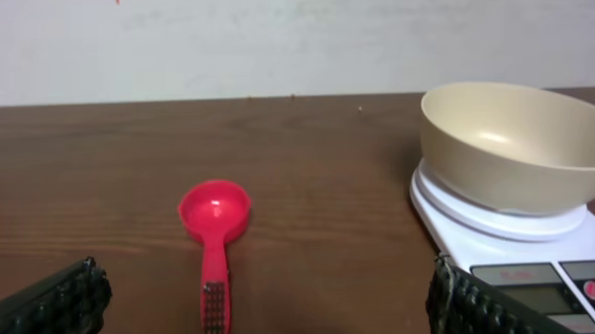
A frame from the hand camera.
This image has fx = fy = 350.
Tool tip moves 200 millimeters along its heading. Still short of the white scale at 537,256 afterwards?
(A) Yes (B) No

B

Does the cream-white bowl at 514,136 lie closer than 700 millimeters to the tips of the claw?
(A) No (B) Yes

B

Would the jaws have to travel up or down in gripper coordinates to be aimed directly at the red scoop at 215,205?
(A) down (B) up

A

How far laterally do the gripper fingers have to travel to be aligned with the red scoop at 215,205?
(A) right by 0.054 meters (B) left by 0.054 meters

B

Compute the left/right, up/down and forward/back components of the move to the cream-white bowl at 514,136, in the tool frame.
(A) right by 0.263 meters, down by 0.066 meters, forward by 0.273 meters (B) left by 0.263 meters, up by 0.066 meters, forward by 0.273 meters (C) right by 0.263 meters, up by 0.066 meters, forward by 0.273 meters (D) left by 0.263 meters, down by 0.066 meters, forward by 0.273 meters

A

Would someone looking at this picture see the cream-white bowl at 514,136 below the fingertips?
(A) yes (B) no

B

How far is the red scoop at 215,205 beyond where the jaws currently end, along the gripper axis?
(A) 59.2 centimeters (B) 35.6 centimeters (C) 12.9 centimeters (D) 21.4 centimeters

D

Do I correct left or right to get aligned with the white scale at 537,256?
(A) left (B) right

B

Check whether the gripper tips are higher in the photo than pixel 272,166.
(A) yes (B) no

B

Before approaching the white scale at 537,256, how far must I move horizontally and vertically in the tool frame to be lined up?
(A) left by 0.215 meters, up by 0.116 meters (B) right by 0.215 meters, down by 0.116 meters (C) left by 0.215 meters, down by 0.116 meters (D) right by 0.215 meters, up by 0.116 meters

B

